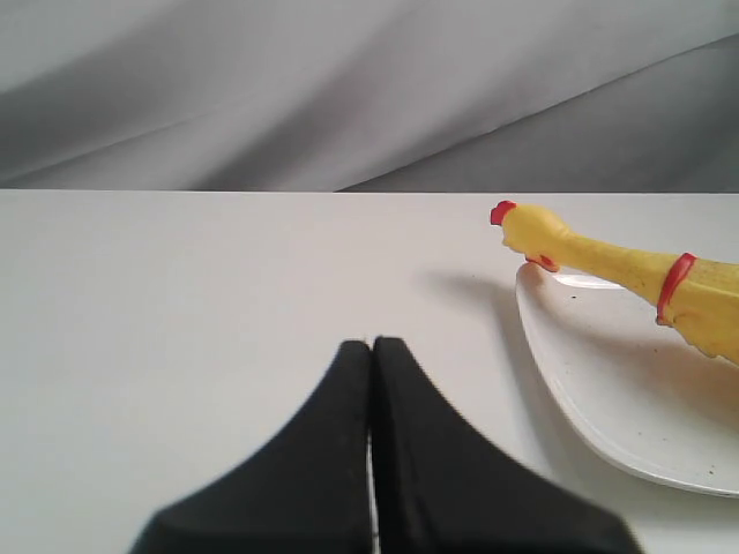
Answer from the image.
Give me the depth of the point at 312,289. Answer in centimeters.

approx. 46.3 centimeters

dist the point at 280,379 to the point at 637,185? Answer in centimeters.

approx. 68.1 centimeters

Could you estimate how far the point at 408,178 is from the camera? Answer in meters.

approx. 0.829 meters

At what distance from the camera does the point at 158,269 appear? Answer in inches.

approx. 19.2 inches

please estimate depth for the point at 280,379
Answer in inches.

approx. 14.6 inches

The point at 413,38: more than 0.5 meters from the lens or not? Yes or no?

yes

